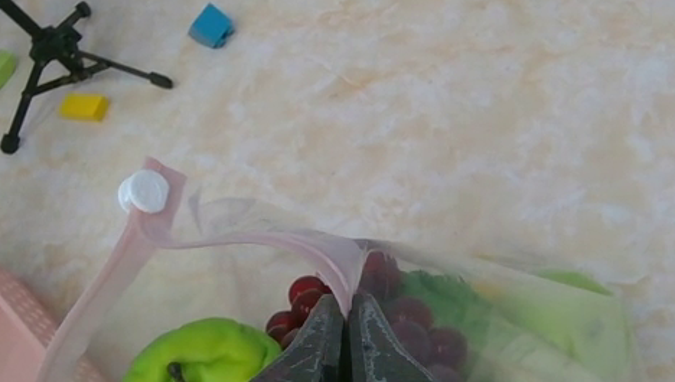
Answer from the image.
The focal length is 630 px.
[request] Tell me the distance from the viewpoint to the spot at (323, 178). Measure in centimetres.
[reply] 52.6cm
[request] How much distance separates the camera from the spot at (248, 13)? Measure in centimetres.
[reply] 65.3cm
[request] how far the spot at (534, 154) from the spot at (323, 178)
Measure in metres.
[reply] 0.171m
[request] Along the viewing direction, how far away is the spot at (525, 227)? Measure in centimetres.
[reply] 44.8cm
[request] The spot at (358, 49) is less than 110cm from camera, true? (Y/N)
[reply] Y
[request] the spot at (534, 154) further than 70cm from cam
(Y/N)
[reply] N
